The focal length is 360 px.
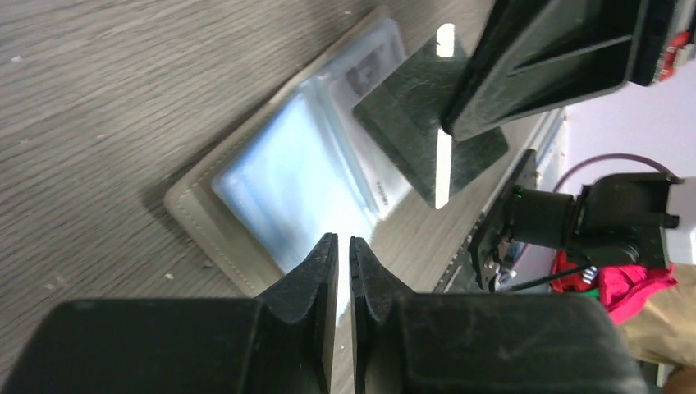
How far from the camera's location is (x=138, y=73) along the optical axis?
0.113 meters

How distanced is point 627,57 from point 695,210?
0.238 metres

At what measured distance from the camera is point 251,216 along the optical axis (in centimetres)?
13.7

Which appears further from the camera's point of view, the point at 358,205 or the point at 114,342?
the point at 358,205

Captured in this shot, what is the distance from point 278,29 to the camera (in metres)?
0.150

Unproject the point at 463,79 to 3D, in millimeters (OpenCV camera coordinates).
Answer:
(52, -54, 159)

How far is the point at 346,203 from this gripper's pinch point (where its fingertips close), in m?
0.037

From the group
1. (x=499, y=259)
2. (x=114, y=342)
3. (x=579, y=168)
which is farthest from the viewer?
(x=579, y=168)

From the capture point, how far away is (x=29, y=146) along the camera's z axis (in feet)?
0.314

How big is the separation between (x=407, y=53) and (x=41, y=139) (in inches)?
7.59

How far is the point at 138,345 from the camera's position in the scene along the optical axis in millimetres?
32

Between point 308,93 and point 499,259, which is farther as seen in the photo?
point 499,259

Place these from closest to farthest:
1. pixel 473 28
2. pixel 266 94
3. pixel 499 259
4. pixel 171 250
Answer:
1. pixel 171 250
2. pixel 266 94
3. pixel 473 28
4. pixel 499 259

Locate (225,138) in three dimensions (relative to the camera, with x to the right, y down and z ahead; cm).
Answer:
(-4.8, -2.4, 13.9)

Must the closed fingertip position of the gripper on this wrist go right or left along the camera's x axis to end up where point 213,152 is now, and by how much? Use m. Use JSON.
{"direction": "left", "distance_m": 0.049}

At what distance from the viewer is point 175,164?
0.413 feet

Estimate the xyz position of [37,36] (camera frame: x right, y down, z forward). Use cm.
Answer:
(-8.3, -4.3, 9.4)

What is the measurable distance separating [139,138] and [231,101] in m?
0.038

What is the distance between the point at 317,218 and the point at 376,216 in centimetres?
4.8

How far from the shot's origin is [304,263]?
0.356 ft

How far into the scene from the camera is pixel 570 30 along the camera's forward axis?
0.489 feet

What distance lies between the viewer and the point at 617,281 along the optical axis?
0.687 metres

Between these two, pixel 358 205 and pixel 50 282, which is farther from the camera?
pixel 358 205

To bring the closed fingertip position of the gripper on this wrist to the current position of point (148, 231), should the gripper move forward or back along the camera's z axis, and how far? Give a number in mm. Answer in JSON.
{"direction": "back", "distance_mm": 27}

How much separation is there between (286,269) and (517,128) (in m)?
0.363

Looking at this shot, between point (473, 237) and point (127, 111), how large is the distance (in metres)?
0.324

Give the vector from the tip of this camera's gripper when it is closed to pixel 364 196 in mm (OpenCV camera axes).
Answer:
(12, -19, 43)
